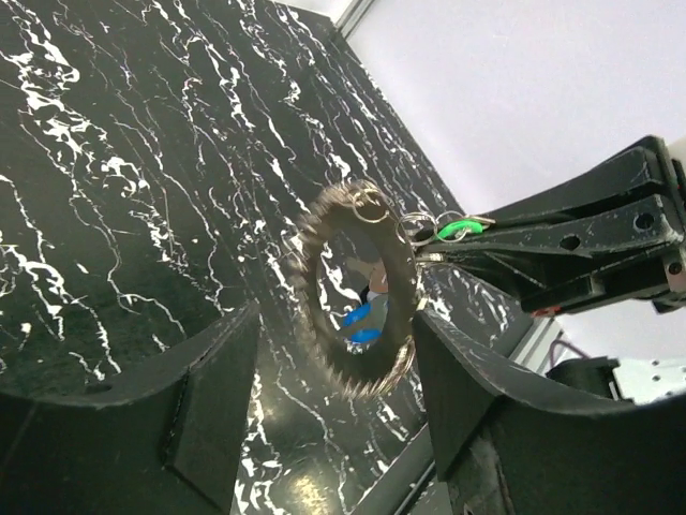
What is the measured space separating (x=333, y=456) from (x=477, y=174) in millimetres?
615

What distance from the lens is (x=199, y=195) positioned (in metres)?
0.43

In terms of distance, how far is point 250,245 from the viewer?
0.45 metres

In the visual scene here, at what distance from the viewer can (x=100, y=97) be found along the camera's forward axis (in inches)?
16.49

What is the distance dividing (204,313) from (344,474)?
0.641 feet

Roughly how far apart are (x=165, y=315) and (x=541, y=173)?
672 mm

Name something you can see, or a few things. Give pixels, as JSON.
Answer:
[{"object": "blue key", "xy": [358, 313]}, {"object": "toothed grey-brown keyring", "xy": [323, 252]}]

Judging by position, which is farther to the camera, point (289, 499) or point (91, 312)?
point (289, 499)

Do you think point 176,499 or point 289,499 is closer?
point 176,499

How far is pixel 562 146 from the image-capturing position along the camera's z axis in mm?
715

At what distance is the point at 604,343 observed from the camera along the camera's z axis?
0.78 metres

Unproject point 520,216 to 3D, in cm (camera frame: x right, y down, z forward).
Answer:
(9.6, -2.5, 22.7)

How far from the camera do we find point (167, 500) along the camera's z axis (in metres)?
0.07

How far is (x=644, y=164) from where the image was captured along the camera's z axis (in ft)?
0.65

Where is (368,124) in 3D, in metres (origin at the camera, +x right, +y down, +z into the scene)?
(0.042, -0.240, 0.734)

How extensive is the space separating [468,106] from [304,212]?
0.46 m

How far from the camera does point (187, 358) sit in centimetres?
8.9

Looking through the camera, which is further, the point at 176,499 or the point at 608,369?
the point at 608,369
